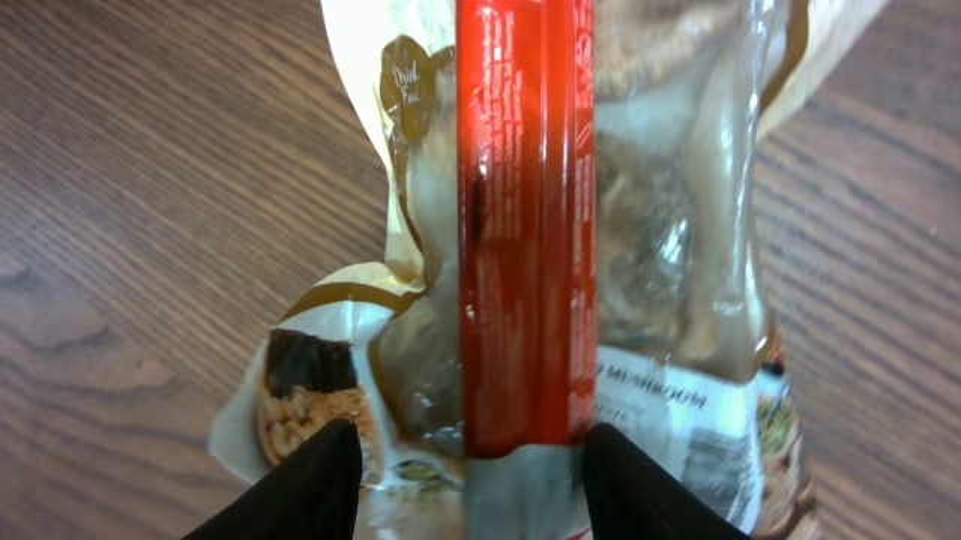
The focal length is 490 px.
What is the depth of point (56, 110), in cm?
16.7
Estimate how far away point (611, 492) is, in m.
0.076
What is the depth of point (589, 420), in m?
0.094
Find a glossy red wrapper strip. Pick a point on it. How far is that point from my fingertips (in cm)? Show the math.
Where the fingertips would meet: at (475, 446), depth ≈ 9.5 cm
Glossy red wrapper strip: at (526, 44), depth ≈ 8.5 cm
Forward = object depth - fingertip depth = 8.5 - 9.5 = -1.0 cm
Right of the fingertips ≈ 0.9 cm
Down from the fingertips ≈ -7.4 cm
Distance = √(forward² + right² + down²) = √((-1.0)² + 0.9² + (-7.4)²) = 7.5 cm
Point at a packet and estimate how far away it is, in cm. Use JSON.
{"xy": [682, 66], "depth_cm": 9.8}
